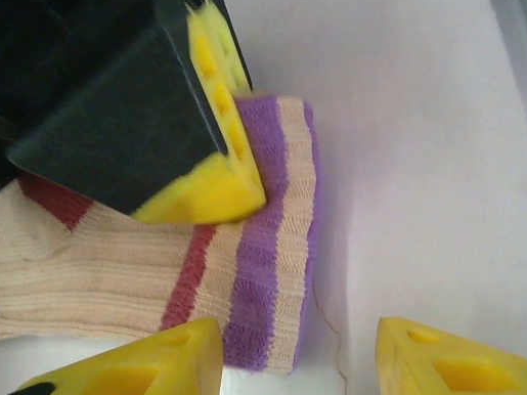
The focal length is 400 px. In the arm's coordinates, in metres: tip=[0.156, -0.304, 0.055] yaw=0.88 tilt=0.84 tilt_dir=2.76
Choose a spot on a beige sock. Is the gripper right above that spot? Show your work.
Beige sock: at (87, 272)
Where the gripper would land: (340, 337)
Offset right in the picture ≈ -0.094 m
Offset up in the picture ≈ 0.024 m
Picture right, in the arm's axes = (cos(yaw), sin(yaw)) = (cos(0.88), sin(0.88)) = (0.637, 0.771)
Picture up, in the arm's axes = (-sin(yaw), cos(yaw)) = (-0.771, 0.637)
Move = offset right × picture right + offset up × picture up = -0.094 × (0.637, 0.771) + 0.024 × (-0.771, 0.637) = (-0.078, -0.057) m
Goal = tip + move = (0.156, -0.304) + (-0.078, -0.057) = (0.078, -0.361) m
Distance to move = √((-0.078)² + (-0.057)²) = 0.097 m
Lined up (within 0.02 m)? 0.097 ≥ 0.02, so no
